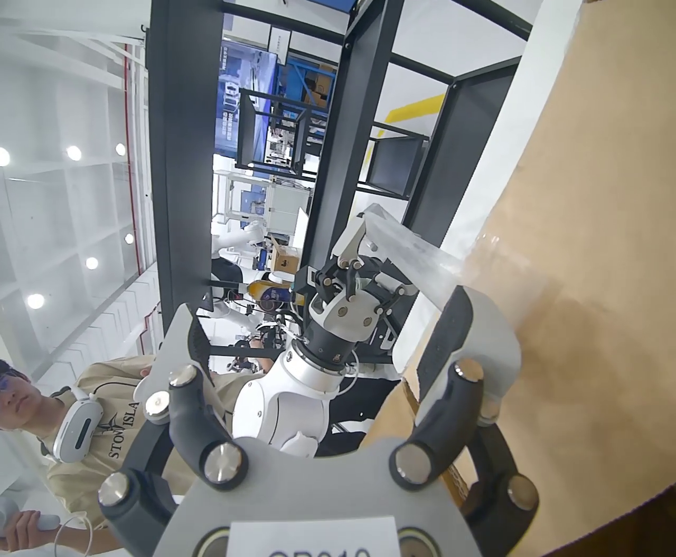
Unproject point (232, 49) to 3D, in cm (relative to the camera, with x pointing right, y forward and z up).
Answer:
(-105.1, 246.6, 236.0)

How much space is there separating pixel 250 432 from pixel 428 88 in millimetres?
1827

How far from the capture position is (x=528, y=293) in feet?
0.377

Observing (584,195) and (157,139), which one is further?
(157,139)

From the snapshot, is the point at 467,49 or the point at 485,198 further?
the point at 467,49

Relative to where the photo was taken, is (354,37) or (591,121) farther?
(354,37)

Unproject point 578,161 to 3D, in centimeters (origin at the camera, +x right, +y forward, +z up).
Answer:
(9.9, 9.6, 4.8)

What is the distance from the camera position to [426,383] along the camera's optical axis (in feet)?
0.289

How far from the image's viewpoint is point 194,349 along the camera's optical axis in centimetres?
8.9

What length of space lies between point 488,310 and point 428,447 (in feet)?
0.156

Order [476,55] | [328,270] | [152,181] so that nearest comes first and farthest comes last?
[328,270] → [152,181] → [476,55]

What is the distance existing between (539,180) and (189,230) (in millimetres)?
639

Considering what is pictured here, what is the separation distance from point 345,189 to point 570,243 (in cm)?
42.5

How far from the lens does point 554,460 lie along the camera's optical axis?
0.099 m

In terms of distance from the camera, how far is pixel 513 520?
60mm

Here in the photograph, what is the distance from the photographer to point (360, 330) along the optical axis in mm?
275

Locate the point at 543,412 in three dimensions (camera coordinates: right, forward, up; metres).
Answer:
(0.089, 0.105, -0.057)

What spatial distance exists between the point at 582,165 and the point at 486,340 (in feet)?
0.276

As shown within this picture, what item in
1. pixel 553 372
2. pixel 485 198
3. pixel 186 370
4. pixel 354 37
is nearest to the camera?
pixel 186 370

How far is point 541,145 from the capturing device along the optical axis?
113 millimetres

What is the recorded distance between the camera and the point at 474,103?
0.650 meters

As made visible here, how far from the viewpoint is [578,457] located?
3.57 inches

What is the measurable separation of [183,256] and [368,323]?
481 millimetres
